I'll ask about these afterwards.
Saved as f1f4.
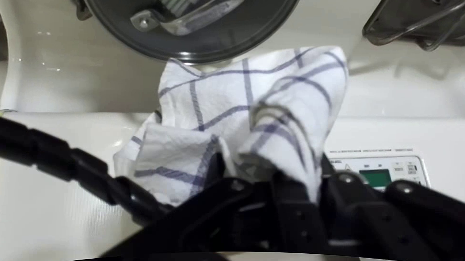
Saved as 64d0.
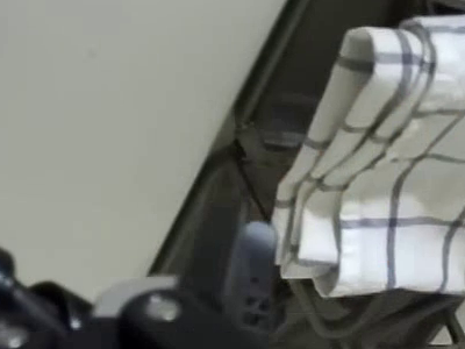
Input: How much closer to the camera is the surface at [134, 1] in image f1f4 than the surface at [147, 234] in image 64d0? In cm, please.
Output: 13.9 centimetres.
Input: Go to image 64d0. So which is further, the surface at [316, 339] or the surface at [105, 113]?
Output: The surface at [316, 339].
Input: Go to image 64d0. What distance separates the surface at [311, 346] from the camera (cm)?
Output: 49.8 centimetres.
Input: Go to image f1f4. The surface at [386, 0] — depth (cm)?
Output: 48.3 centimetres.
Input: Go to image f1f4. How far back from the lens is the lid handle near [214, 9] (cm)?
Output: 25.5 centimetres.
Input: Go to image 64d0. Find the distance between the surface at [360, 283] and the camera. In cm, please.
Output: 37.4 centimetres.
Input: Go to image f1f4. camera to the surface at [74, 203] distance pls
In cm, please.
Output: 37.8 centimetres.
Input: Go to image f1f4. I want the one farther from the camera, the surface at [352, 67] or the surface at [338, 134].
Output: The surface at [352, 67].
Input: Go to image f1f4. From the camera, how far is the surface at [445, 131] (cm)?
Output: 51.5 centimetres.
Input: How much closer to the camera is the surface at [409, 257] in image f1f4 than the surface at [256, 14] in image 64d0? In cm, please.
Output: 26.6 centimetres.
